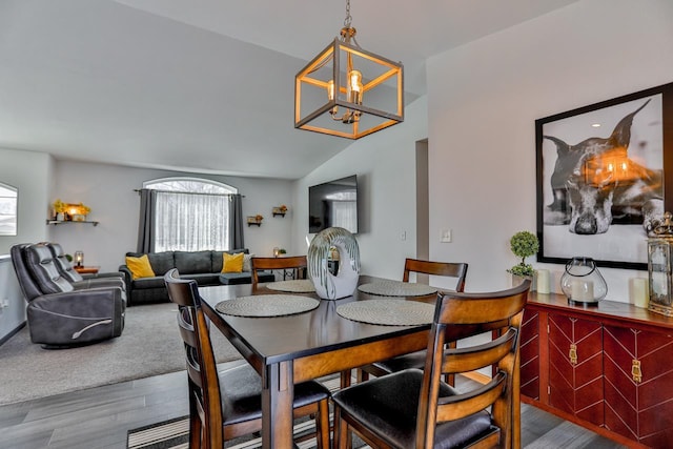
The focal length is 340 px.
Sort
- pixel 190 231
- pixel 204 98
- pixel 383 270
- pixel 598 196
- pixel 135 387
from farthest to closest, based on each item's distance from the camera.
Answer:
pixel 190 231
pixel 383 270
pixel 204 98
pixel 135 387
pixel 598 196

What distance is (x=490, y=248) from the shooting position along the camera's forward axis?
2641 millimetres

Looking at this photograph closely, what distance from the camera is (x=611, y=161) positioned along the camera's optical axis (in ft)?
6.55

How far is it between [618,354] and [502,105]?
1793mm

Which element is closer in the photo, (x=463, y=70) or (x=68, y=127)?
(x=463, y=70)

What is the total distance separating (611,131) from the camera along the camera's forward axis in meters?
2.00

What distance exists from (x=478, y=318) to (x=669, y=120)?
70.0 inches

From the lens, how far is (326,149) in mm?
5836

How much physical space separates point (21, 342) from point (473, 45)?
5068mm

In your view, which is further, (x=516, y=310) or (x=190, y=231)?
(x=190, y=231)

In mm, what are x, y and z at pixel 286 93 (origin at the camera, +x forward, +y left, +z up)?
(4152, 606, 1594)

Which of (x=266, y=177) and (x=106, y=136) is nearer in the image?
(x=106, y=136)

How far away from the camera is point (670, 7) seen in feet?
5.92

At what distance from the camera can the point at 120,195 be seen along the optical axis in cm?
602

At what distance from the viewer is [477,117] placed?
275 centimetres

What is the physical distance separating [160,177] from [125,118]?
90.4 inches

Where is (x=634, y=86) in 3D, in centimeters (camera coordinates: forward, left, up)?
(193, -168, 78)

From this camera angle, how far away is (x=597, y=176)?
6.75 feet

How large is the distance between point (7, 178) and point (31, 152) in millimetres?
453

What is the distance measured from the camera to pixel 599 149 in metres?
2.05

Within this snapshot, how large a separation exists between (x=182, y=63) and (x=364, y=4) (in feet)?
6.64

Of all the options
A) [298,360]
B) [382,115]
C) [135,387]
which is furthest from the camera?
[135,387]

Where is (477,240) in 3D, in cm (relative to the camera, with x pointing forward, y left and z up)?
(272, -113, -13)
